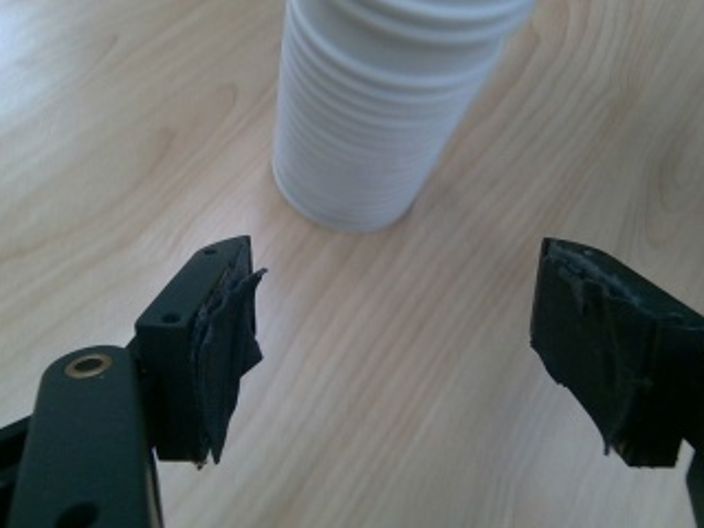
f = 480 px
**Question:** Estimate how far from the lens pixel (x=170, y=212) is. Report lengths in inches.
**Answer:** 8.1 in

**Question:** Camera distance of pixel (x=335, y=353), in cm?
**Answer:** 19.3 cm

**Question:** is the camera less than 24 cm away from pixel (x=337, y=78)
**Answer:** yes

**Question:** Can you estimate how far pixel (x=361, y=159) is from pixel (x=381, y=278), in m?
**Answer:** 0.056 m

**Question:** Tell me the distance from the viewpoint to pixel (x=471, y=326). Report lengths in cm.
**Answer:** 21.0 cm

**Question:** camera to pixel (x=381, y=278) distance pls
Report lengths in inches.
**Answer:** 8.3 in

